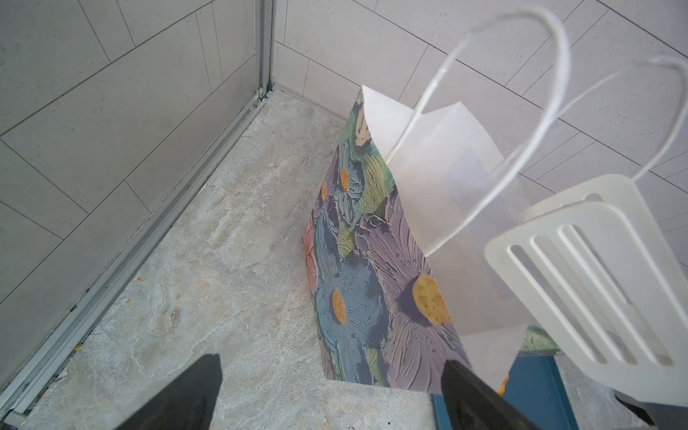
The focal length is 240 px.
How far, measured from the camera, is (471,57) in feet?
1.445

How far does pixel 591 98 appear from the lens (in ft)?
1.417

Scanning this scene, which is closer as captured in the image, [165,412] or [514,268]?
[165,412]

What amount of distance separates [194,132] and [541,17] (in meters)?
0.592

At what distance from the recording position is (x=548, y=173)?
556mm

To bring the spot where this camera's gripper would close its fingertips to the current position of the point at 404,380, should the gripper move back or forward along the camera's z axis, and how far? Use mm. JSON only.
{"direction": "forward", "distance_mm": 55}

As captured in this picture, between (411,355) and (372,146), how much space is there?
0.132m

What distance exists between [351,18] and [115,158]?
17.56 inches

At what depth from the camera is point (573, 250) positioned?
0.404ft

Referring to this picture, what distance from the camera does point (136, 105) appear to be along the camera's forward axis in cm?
30.5

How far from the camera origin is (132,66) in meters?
0.278

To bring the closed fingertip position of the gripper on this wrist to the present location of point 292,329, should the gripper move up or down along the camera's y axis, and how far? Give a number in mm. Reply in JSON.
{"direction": "down", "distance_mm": 89}

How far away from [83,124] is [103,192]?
8.5cm

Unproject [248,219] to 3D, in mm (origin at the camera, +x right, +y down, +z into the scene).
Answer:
(-141, -12, 405)

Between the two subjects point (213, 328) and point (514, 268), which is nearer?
point (514, 268)

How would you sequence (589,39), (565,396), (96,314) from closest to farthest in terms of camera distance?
(96,314), (589,39), (565,396)

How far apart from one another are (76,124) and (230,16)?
0.933 ft

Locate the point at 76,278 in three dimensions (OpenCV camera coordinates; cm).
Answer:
(-33.9, 6.2, 31.8)

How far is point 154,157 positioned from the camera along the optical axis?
365mm

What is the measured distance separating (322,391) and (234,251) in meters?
0.230

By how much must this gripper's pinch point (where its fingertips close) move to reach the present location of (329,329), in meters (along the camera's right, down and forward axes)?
(-0.003, 0.067, 0.205)

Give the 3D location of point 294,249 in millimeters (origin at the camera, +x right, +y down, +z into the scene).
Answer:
(-65, 35, 405)

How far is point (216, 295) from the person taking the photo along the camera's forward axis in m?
0.344

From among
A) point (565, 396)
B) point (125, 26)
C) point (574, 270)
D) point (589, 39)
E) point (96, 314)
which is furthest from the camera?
point (565, 396)

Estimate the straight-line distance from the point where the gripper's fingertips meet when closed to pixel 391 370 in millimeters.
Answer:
89

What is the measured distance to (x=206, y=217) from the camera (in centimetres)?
38.6

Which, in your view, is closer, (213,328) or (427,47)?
(213,328)
